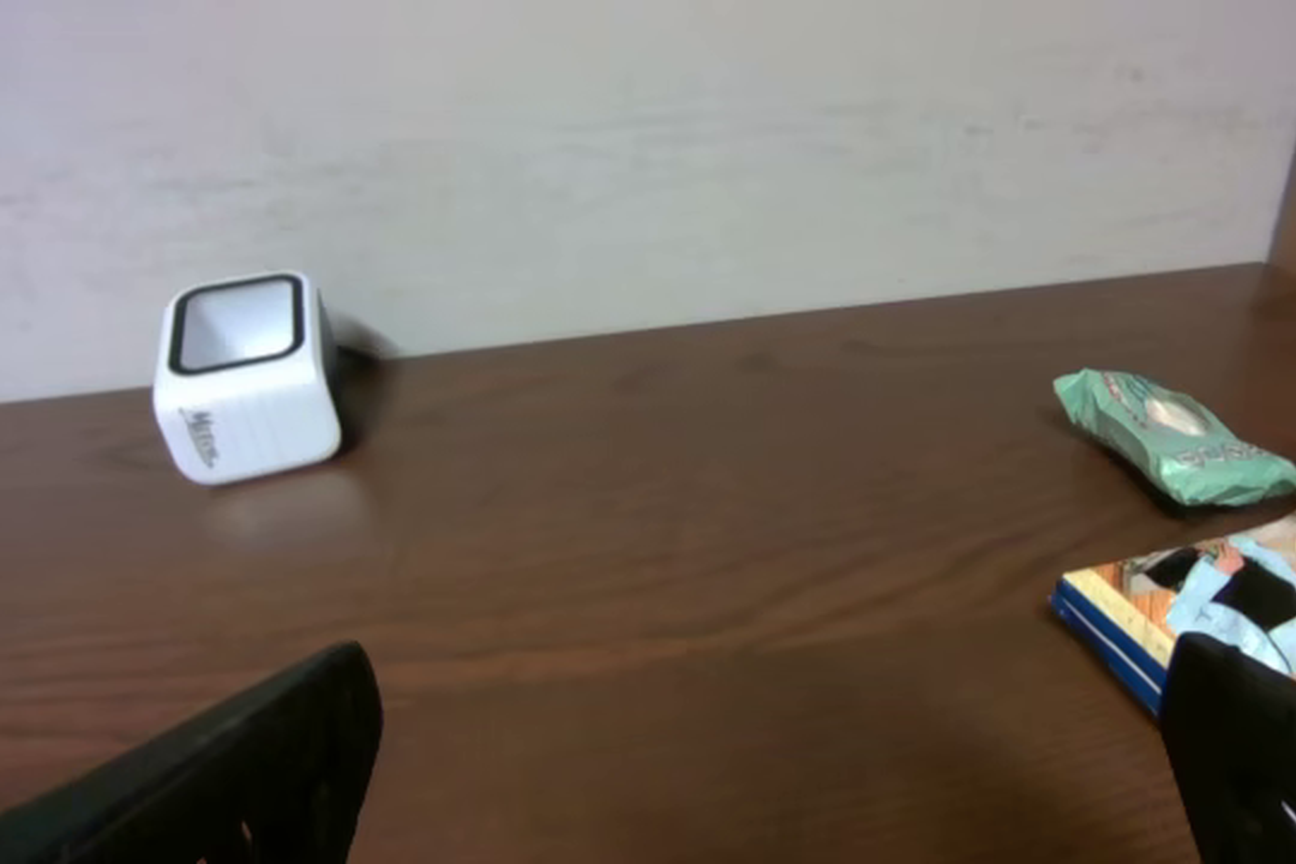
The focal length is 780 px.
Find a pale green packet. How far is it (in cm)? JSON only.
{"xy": [1143, 418], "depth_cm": 40.7}
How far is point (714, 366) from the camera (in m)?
0.55
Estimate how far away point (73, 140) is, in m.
0.49
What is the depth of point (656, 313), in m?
0.61
